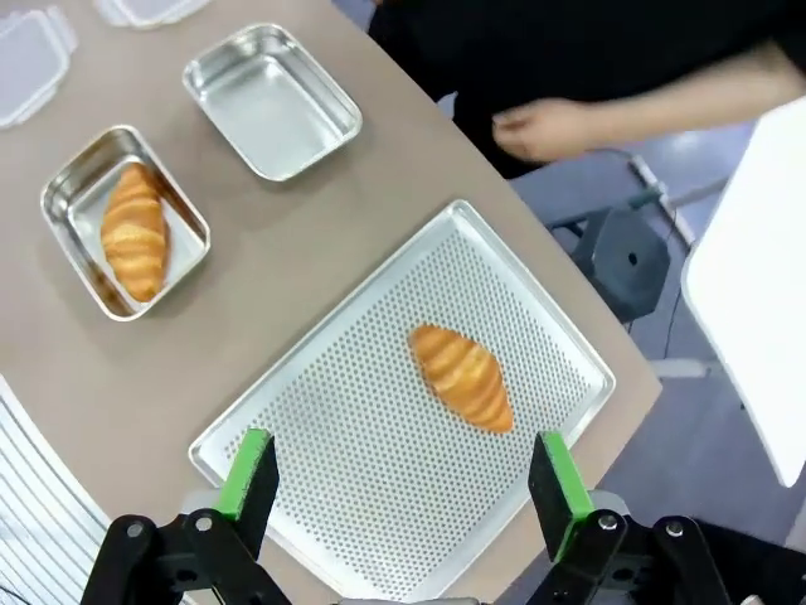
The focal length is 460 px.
What's the actual width across the golden croissant?
Answer:
7.0 centimetres
Say the depth of the empty container.
Answer:
47.2 centimetres
i need the depth for the golden croissant
Answer:
44.3 centimetres
How much distance lies between the golden croissant @ (462, 376) and the empty container @ (273, 102), point to point?
Answer:
36.8 centimetres
